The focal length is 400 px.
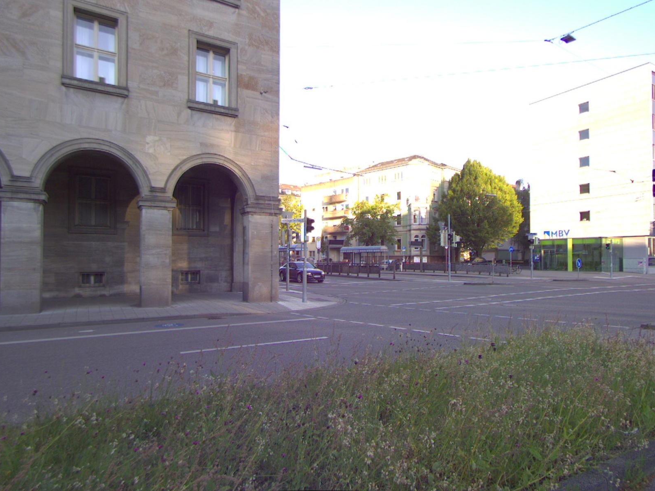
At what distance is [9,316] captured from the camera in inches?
408

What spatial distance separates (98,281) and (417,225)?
53.0 m

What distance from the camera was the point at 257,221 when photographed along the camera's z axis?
1489 centimetres

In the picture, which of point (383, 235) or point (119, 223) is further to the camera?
point (383, 235)

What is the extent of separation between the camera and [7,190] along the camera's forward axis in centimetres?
1098

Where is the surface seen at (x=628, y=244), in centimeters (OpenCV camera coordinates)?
(3494, -4, 4761)

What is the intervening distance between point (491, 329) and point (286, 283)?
57.7 ft

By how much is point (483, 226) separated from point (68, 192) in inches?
1965

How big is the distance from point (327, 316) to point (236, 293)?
6256 millimetres

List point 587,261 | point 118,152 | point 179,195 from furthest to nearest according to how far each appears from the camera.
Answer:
point 587,261 → point 179,195 → point 118,152

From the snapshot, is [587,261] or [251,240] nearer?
[251,240]

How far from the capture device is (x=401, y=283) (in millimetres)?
23939

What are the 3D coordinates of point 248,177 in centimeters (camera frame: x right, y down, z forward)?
(-290, -238, 1474)

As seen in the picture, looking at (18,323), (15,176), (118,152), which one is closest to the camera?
(18,323)

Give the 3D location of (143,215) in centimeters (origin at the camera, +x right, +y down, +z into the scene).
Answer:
(-591, -95, 1287)

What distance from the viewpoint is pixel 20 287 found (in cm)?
1115

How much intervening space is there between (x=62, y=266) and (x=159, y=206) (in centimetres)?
485

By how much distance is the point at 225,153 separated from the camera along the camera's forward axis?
14.3 meters

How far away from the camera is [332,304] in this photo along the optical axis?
14739 mm

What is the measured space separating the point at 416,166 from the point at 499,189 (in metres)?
13.4

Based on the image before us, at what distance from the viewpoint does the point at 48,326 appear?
9752mm

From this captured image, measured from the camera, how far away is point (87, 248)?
1497 centimetres
